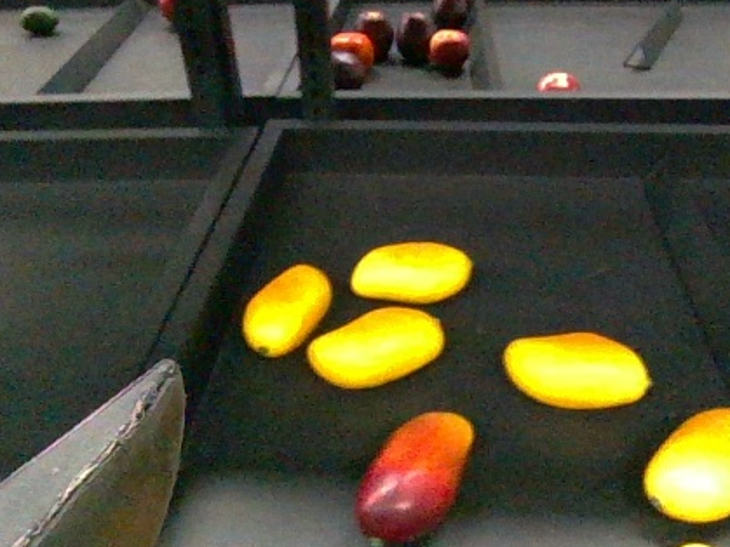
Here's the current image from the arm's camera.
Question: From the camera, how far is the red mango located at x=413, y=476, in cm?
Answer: 51.4cm

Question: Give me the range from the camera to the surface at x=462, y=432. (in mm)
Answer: 565mm

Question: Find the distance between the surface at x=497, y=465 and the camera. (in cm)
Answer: 56.4cm

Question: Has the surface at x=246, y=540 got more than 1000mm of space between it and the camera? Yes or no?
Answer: no

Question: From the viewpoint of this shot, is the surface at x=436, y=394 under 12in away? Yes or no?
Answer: no

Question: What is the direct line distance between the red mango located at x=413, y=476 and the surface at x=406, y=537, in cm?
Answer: 4.2cm

